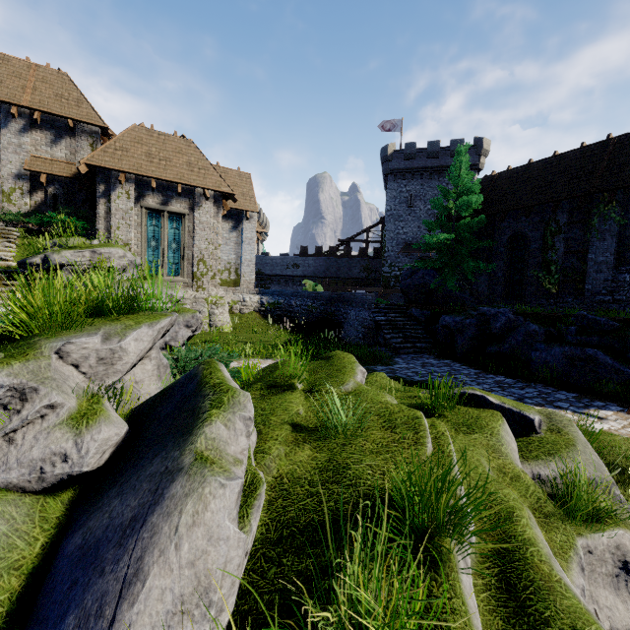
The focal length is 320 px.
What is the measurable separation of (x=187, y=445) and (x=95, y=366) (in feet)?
6.92

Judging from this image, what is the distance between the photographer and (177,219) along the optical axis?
56.3ft

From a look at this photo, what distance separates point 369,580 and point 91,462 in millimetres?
2740

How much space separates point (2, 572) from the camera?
2.45 meters

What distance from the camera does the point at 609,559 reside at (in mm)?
3689

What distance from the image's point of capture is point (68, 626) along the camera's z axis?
1.93m

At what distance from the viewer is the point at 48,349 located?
349 cm

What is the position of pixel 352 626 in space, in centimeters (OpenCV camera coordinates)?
(25, 207, 210)

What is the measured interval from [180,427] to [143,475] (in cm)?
46

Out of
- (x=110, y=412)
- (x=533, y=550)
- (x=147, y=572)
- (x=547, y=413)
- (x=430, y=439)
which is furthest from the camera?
(x=547, y=413)

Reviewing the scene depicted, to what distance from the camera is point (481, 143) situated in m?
34.6

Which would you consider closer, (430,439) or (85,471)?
(85,471)

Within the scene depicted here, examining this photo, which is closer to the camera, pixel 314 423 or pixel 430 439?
pixel 430 439

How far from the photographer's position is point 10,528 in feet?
8.80

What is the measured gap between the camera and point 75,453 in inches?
119

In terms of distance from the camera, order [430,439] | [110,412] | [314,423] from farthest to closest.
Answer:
[314,423], [430,439], [110,412]

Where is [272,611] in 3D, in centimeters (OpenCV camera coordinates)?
(-32, 220, 233)

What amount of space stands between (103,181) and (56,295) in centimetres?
1483

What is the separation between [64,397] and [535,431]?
22.4 feet

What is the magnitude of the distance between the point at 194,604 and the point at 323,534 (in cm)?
121

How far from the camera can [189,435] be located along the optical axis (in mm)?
2680

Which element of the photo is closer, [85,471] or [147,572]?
[147,572]

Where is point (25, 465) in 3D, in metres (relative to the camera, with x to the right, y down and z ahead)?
(-2.64, 1.37, 2.87)
